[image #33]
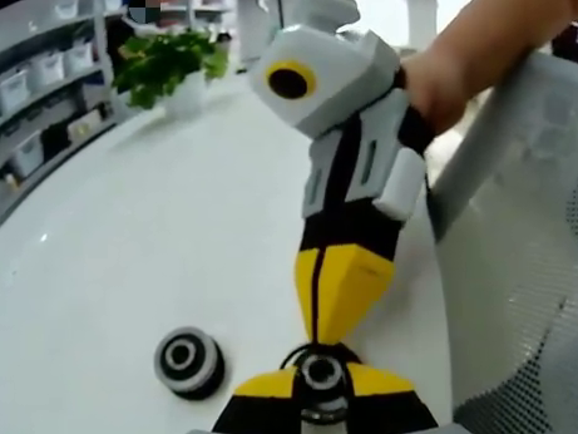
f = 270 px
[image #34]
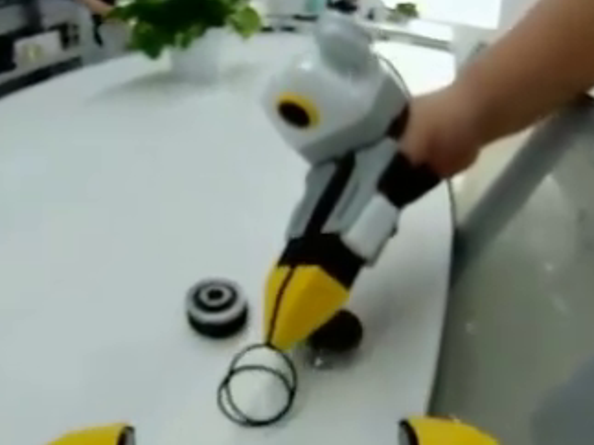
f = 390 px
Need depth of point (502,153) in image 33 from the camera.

Approx. 173mm

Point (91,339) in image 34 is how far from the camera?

Approx. 237mm

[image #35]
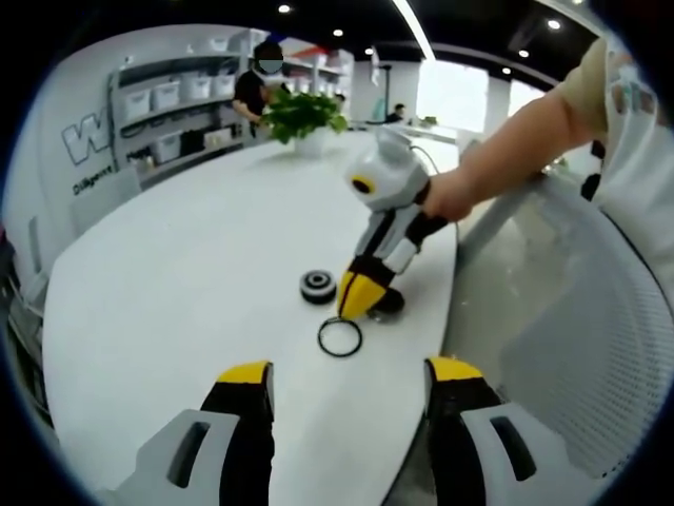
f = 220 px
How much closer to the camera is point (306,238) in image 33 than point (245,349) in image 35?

51mm

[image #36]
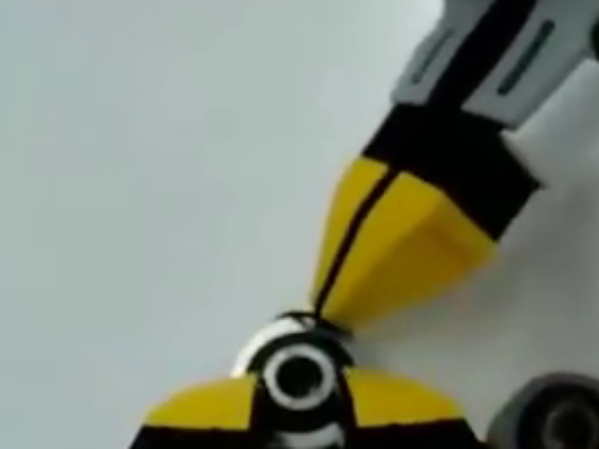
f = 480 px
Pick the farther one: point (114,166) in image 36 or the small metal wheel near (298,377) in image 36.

Point (114,166) in image 36

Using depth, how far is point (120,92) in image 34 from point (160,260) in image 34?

Approx. 656mm

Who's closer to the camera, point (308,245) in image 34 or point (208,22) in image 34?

Point (308,245) in image 34

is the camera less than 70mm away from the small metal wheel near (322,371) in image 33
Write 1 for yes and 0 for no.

0

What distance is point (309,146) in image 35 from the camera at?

Approx. 813mm

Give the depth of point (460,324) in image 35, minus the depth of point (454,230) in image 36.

152mm

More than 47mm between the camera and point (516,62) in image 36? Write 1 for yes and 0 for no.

1

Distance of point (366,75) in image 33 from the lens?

Approx. 117mm

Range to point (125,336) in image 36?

Approx. 160mm

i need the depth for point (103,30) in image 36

Approx. 305mm

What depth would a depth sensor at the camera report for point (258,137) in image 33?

Approx. 445mm

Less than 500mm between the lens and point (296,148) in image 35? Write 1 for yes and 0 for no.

0

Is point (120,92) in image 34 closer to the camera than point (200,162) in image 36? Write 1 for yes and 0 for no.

0

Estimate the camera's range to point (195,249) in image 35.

Approx. 333mm

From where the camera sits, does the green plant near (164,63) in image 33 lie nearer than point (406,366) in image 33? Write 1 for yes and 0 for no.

0

